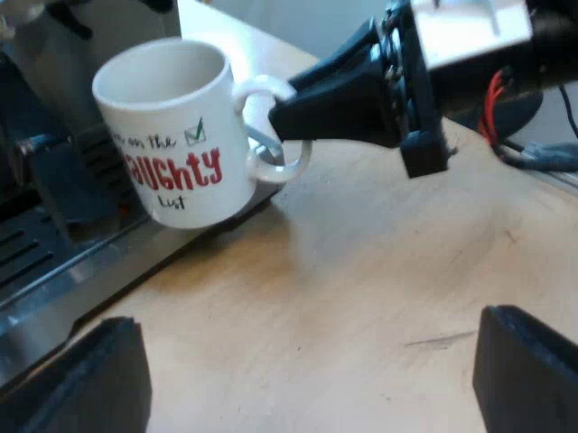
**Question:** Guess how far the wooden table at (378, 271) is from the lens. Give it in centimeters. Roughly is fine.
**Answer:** 47 centimeters

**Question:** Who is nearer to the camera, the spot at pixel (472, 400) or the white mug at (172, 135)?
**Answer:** the white mug at (172, 135)

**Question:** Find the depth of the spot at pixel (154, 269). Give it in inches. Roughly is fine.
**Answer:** 17 inches

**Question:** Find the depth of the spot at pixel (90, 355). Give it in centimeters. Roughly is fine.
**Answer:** 10 centimeters

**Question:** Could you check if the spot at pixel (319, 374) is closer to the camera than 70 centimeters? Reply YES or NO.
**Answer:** YES

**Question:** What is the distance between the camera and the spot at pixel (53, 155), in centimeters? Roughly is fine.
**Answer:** 23 centimeters

